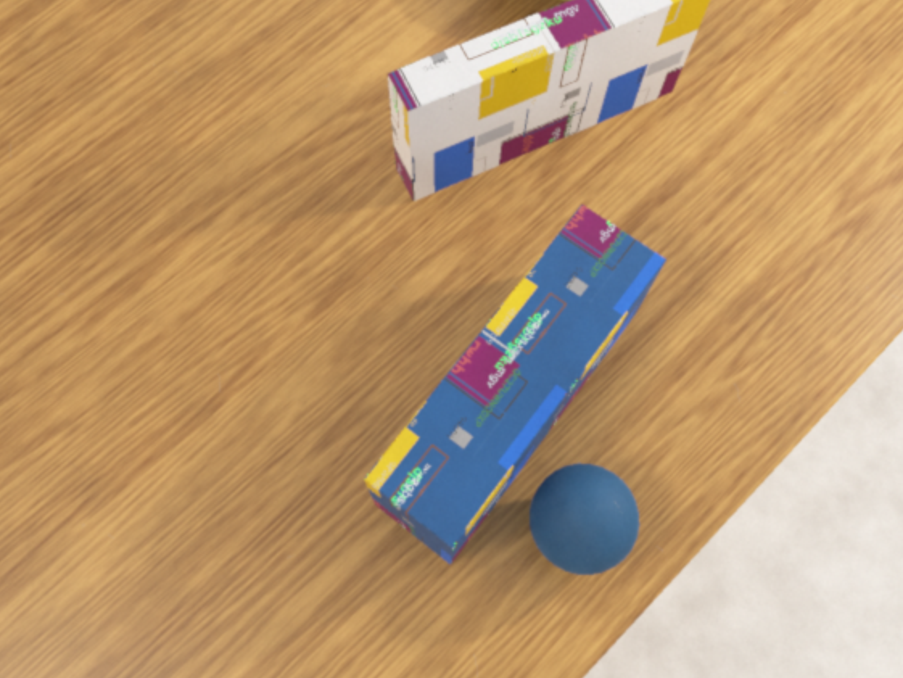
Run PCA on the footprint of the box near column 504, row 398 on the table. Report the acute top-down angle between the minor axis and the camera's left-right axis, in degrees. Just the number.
35
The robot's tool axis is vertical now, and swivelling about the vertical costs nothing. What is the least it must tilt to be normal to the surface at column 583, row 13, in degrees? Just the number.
0
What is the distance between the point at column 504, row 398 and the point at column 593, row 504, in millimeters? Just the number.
82
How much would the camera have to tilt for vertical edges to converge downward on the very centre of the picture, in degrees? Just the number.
19
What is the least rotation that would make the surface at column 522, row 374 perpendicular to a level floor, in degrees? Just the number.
90
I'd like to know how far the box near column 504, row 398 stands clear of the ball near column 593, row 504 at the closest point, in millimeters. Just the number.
16
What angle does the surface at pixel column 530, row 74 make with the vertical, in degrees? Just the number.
0
